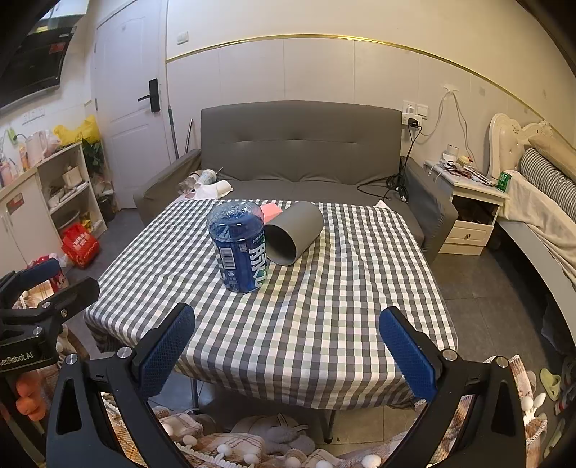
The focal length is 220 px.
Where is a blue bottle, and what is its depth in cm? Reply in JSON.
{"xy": [239, 247], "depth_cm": 25.0}
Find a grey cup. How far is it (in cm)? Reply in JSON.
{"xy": [293, 232], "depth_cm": 31.0}
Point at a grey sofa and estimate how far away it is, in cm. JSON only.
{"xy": [302, 158], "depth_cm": 113.7}
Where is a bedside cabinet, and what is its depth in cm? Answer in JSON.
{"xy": [472, 208], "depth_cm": 101.3}
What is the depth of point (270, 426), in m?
0.328
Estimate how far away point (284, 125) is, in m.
1.075
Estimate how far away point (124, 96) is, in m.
1.078
